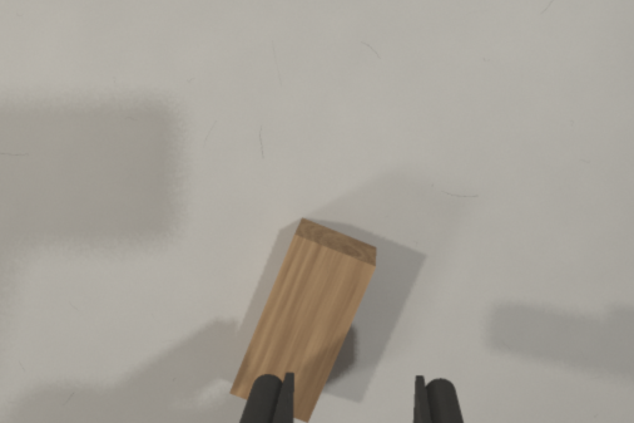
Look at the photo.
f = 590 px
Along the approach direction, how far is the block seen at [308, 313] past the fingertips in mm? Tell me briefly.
Close to 53 mm.
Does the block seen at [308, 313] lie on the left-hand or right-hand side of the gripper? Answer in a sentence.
The answer is left.
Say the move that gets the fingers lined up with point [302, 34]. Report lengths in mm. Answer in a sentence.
You'd go 19 mm left and 93 mm up.
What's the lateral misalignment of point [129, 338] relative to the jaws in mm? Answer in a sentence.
That's 87 mm left.
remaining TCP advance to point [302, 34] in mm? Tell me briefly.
74 mm from the fingertips.
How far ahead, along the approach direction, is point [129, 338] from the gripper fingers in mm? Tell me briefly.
Roughly 74 mm ahead of the tips.
